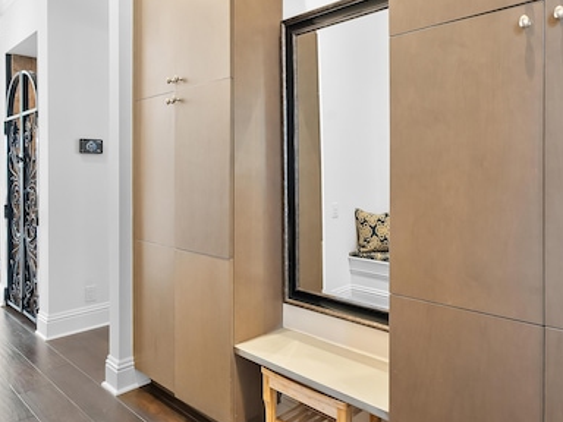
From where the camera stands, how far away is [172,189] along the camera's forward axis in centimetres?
241

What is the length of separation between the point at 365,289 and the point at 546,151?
3.52ft

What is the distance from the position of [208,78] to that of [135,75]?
0.79 metres

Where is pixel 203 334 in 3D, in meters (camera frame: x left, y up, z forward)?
(0.37, -0.59, 2.23)

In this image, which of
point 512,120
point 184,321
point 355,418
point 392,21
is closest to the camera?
point 512,120

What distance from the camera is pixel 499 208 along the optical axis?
1095 mm

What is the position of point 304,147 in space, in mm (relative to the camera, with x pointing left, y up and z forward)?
(-117, 314, 2125)

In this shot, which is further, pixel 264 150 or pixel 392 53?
pixel 264 150

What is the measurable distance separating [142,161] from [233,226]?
905 millimetres

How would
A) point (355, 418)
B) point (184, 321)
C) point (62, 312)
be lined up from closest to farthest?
point (355, 418)
point (184, 321)
point (62, 312)

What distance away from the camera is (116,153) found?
8.86ft

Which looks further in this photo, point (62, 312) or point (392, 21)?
point (62, 312)

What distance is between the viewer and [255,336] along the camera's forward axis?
2165 millimetres

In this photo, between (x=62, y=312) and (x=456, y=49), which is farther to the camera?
(x=62, y=312)

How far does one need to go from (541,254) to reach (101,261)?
378cm

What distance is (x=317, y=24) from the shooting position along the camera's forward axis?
1.98 meters

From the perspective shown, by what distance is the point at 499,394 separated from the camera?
44.7 inches

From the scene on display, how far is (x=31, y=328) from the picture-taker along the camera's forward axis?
403 cm

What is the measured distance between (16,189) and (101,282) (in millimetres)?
1359

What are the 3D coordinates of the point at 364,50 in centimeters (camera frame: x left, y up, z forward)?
(-36, 70, 183)

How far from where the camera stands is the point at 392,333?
1.39m

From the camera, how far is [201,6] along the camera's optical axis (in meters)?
2.11

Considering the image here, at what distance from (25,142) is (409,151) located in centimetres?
407
